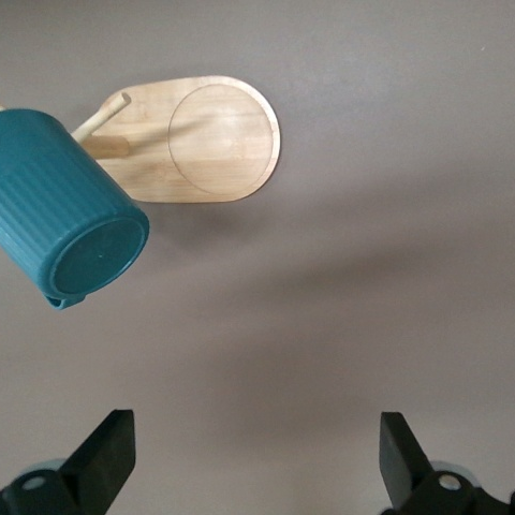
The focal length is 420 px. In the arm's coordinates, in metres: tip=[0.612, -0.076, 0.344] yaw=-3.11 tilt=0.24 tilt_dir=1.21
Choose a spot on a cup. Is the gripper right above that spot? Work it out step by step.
Cup: at (30, 185)
Where the gripper would land: (303, 225)
Offset right in the picture ≈ -0.149 m
Offset up in the picture ≈ 0.081 m
Picture right, in the arm's axes = (cos(yaw), sin(yaw)) = (cos(-3.11), sin(-3.11)) = (-1.000, -0.032)
Picture up, in the arm's axes = (-sin(yaw), cos(yaw)) = (0.032, -1.000)
Move = offset right × picture right + offset up × picture up = -0.149 × (-1.000, -0.032) + 0.081 × (0.032, -1.000) = (0.152, -0.076) m
Goal = tip + move = (0.612, -0.076) + (0.152, -0.076) = (0.764, -0.152) m
Distance to move = √(0.152² + (-0.076)²) = 0.170 m
Lined up (within 0.02 m)? 0.170 ≥ 0.02, so no
